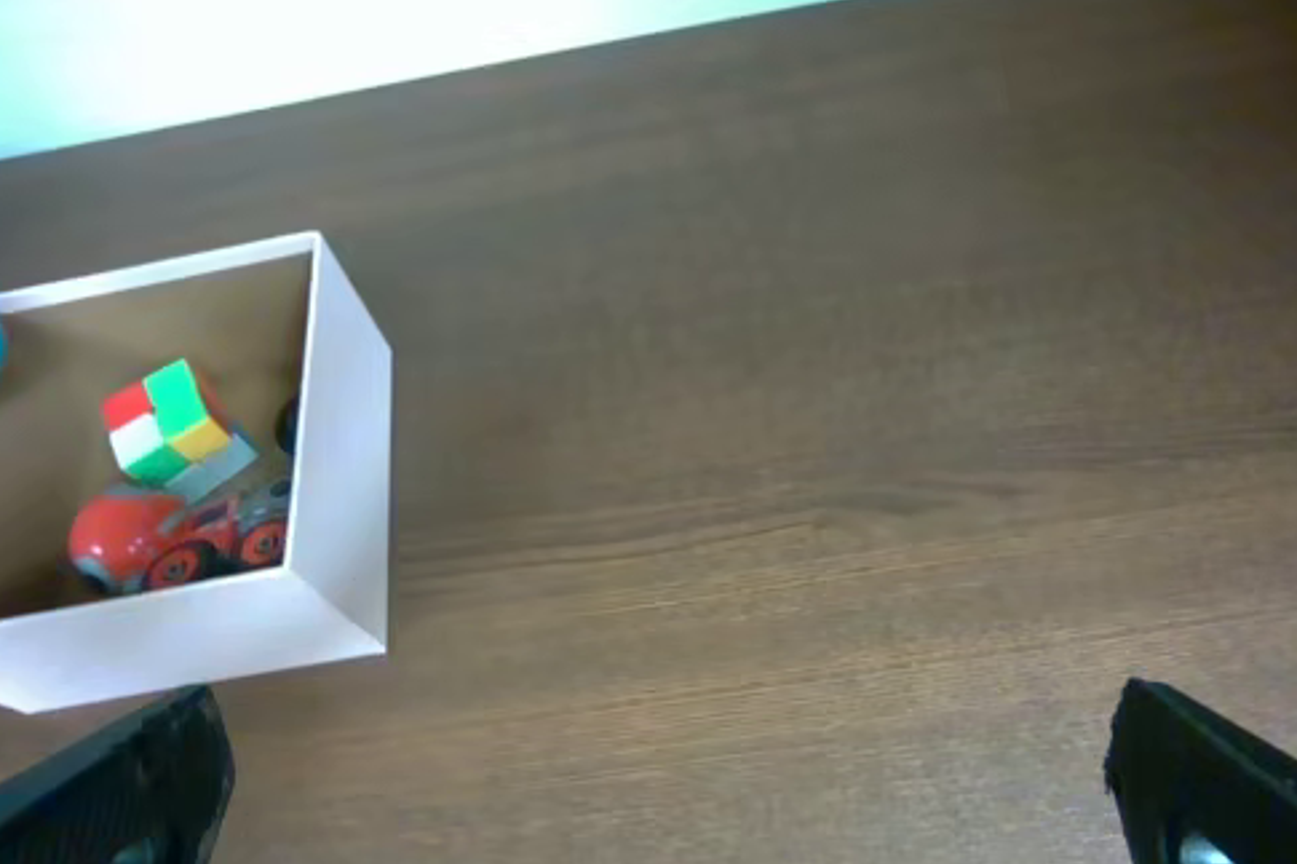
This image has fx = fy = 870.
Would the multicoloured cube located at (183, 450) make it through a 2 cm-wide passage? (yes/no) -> no
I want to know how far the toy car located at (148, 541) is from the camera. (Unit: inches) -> 16.3 in, roughly.
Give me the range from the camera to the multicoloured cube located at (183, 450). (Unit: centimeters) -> 45.0 cm.
